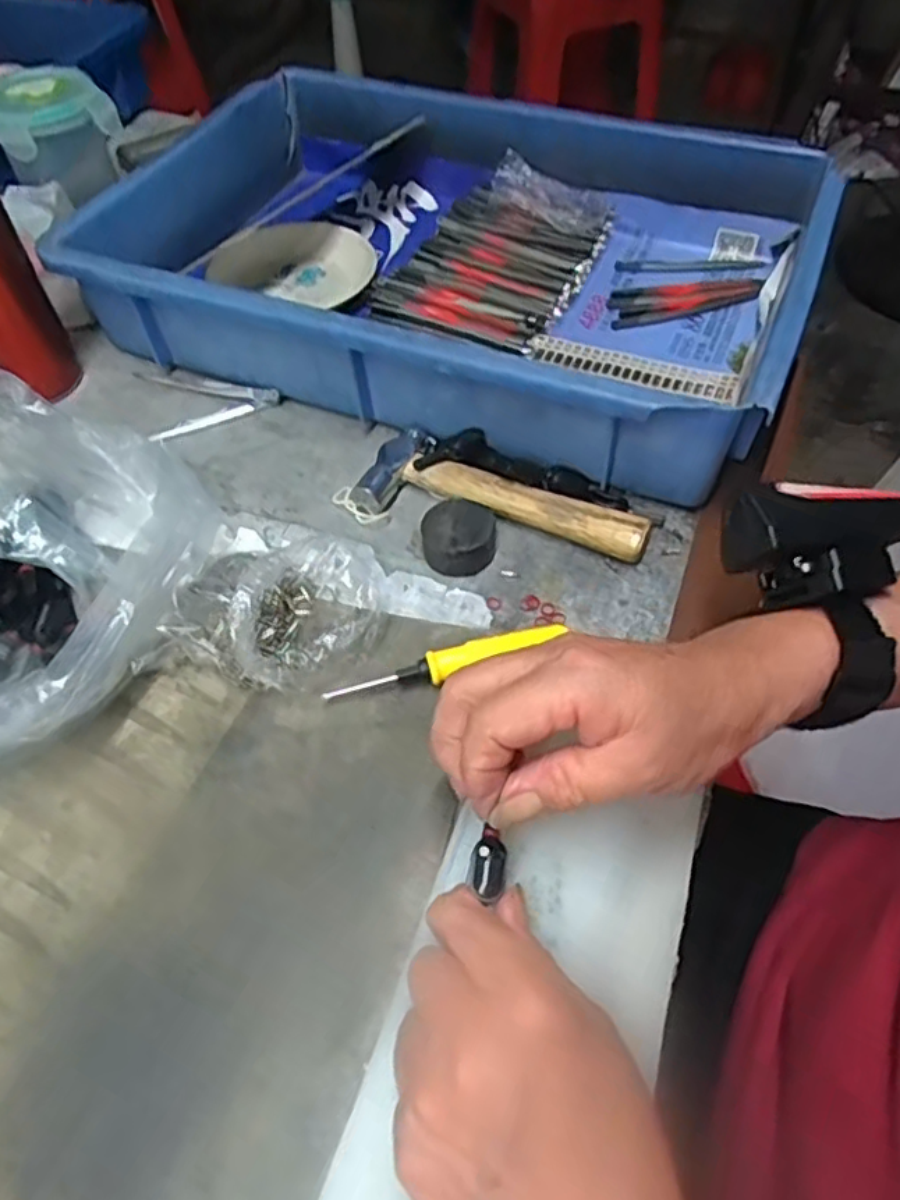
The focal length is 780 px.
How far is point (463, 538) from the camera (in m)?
0.399
